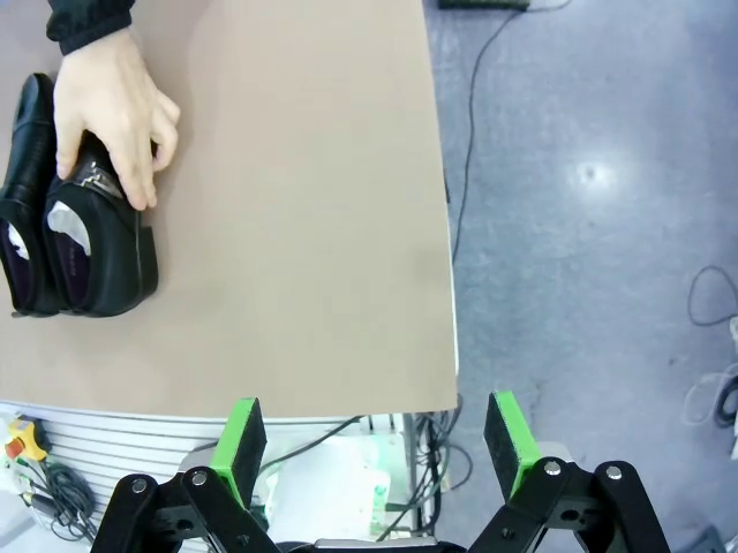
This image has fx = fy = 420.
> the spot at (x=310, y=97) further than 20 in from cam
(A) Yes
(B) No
(B)
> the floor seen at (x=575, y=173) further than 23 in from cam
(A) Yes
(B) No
(A)
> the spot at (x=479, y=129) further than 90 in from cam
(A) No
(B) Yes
(A)
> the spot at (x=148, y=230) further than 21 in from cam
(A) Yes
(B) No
(B)
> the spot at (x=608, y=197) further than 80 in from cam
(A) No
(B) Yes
(A)
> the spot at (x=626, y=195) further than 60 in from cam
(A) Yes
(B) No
(B)
